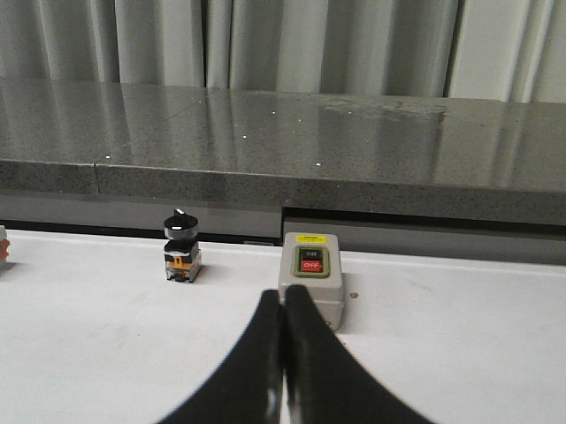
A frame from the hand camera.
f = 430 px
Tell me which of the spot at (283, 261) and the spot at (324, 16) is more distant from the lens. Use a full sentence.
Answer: Of the pair the spot at (283, 261) and the spot at (324, 16), the one farther out is the spot at (324, 16).
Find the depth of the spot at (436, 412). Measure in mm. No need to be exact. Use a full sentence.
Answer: Relative to the camera, the spot at (436, 412) sits at a depth of 318 mm.
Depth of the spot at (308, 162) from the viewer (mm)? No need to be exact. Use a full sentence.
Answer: The camera sees the spot at (308, 162) at a depth of 547 mm.
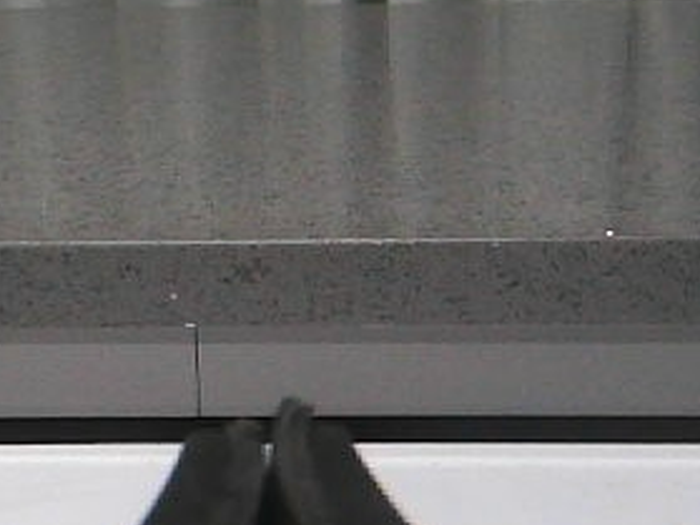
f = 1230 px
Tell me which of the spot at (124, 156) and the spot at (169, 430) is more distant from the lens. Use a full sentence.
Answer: Of the pair the spot at (124, 156) and the spot at (169, 430), the one farther out is the spot at (124, 156).
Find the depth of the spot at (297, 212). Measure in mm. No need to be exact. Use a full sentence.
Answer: Relative to the camera, the spot at (297, 212) sits at a depth of 553 mm.
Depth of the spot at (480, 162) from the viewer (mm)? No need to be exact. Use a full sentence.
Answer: The camera sees the spot at (480, 162) at a depth of 629 mm.
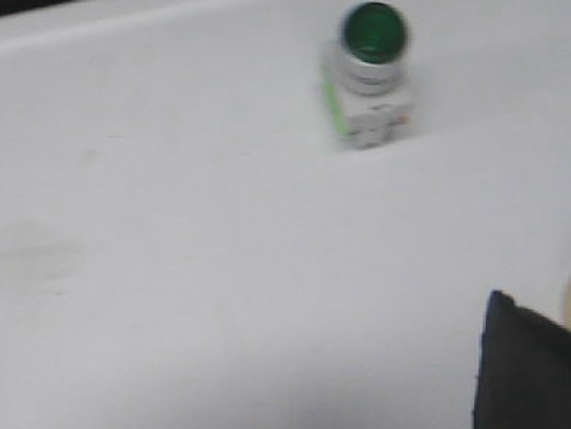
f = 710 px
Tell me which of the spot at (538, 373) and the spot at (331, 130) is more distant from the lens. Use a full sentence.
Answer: Of the pair the spot at (538, 373) and the spot at (331, 130), the one farther out is the spot at (331, 130).
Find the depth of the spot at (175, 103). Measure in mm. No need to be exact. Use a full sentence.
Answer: Relative to the camera, the spot at (175, 103) sits at a depth of 342 mm.
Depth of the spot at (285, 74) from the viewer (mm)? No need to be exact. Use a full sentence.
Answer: The camera sees the spot at (285, 74) at a depth of 350 mm.
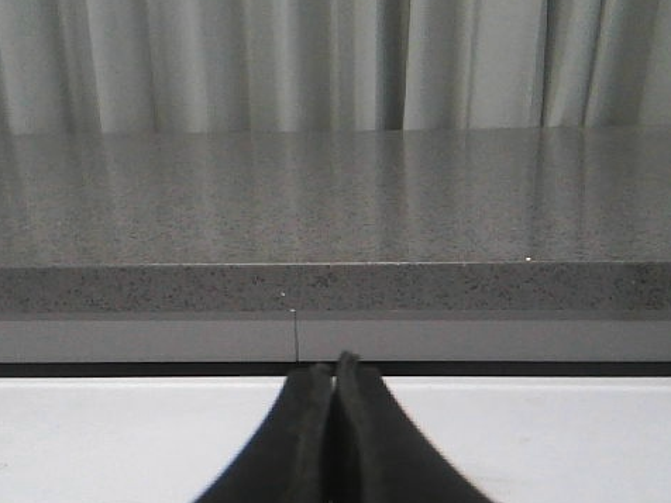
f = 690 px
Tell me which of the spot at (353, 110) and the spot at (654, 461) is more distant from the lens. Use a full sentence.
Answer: Of the pair the spot at (353, 110) and the spot at (654, 461), the one farther out is the spot at (353, 110).
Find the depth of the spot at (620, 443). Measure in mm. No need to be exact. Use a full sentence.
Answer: Relative to the camera, the spot at (620, 443) sits at a depth of 457 mm.
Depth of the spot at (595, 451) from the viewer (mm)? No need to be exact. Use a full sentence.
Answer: The camera sees the spot at (595, 451) at a depth of 447 mm.
